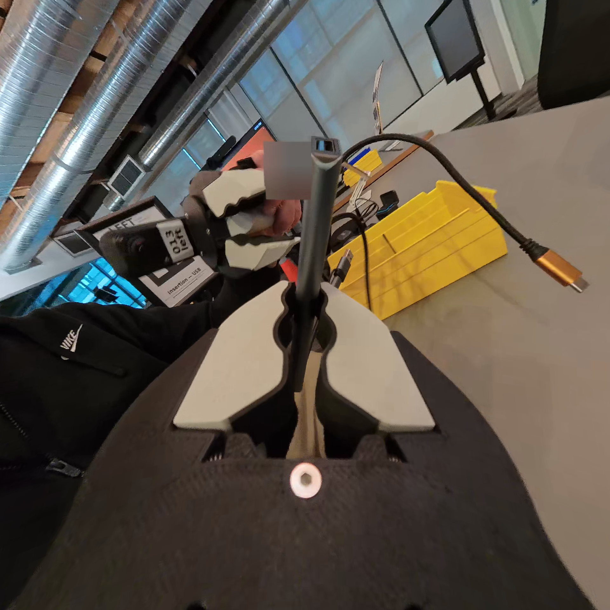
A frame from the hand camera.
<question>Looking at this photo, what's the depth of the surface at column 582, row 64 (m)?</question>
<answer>0.856</answer>
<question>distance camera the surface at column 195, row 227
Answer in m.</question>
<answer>0.265</answer>
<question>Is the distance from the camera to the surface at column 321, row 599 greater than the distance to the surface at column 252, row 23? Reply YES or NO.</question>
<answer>NO</answer>
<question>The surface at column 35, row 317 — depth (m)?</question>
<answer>0.368</answer>
